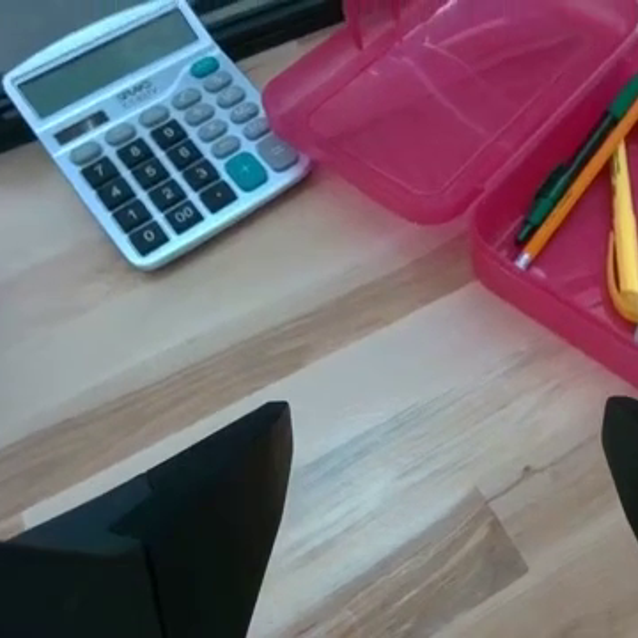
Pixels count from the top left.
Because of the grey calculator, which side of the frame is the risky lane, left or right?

left

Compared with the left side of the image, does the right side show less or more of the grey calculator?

less

